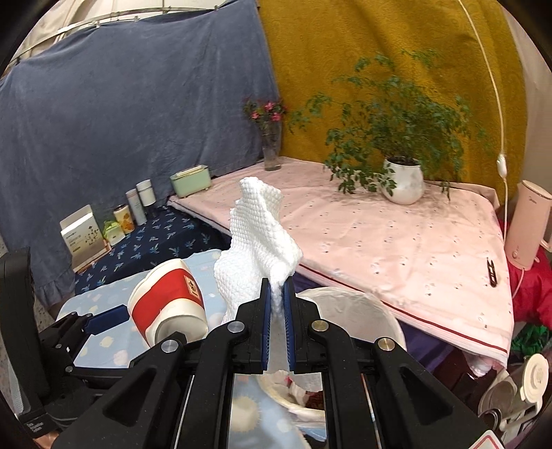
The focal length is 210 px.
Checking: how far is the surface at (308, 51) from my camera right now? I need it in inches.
~28.5 in
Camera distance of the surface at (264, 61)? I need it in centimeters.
~87.4 cm
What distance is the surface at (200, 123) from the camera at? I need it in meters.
~1.001 m
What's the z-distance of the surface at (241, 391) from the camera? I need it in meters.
~0.255 m
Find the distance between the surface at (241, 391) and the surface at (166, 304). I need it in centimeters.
~21.4 cm
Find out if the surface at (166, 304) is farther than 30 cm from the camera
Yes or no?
No
